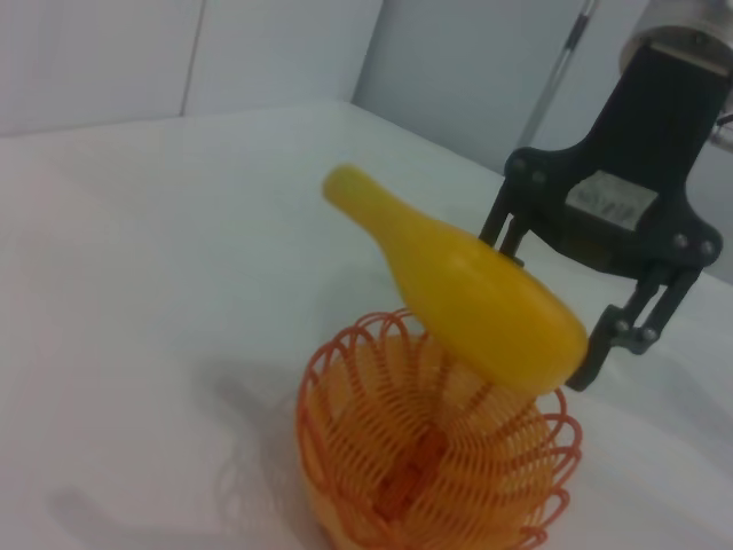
Input: Tell me how far into the scene the spot at pixel <18, 320> sits, measured from the camera.
(A) 23.3 cm
(B) 15.3 cm
(C) 10.1 cm
(D) 35.3 cm
Output: (D)
Input: More than 10 cm between the camera and the basket at <435, 470>?
(A) No
(B) Yes
Output: (B)
Input: Camera distance of the spot at pixel <423, 116>?
(A) 210.2 cm
(B) 50.6 cm
(C) 24.8 cm
(D) 103.1 cm
Output: (D)
Input: Estimate the distance that separates the basket at <435, 470> and the spot at pixel <423, 116>.
(A) 77.1 cm
(B) 140.4 cm
Output: (A)
Input: How far into the scene is the spot at pixel <627, 269>, counting from the camera?
(A) 31.9 cm
(B) 21.7 cm
Output: (A)
Input: the depth at the spot at pixel <281, 466>?
(A) 10.2 cm
(B) 18.2 cm
(C) 32.4 cm
(D) 57.6 cm
Output: (C)
Input: Is distance camera to the spot at pixel <664, 89> smaller than 40 cm?
(A) Yes
(B) No
Output: (A)
